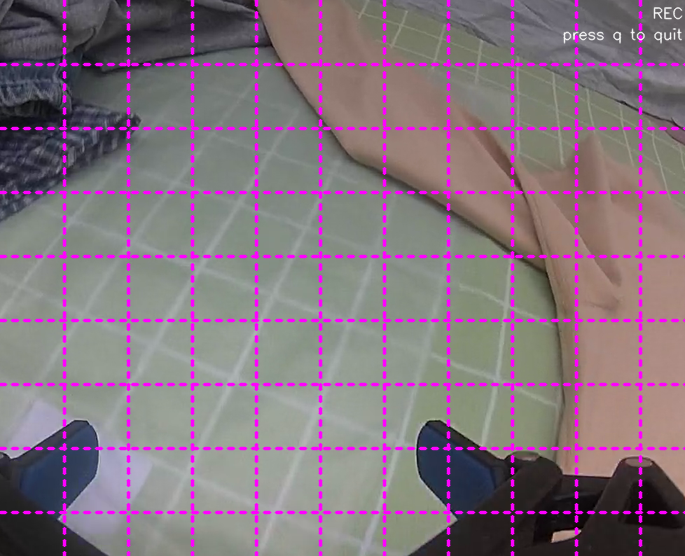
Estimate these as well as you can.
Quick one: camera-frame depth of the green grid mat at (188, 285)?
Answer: 23.9cm.
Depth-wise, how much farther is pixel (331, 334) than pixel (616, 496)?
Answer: 15.9cm.
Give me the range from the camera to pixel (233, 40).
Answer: 36.4cm.
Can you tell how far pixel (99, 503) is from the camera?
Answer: 17.2cm.
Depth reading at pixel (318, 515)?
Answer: 19.0cm.
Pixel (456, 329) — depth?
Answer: 25.7cm.
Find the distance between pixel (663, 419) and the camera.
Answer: 25.3cm.
